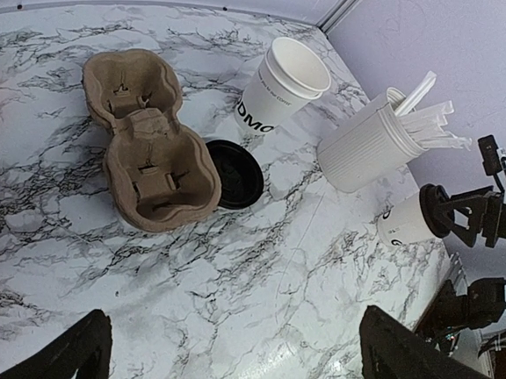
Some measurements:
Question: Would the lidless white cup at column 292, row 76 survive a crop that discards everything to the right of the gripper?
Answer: No.

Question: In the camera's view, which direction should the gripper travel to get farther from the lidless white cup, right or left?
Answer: Left.

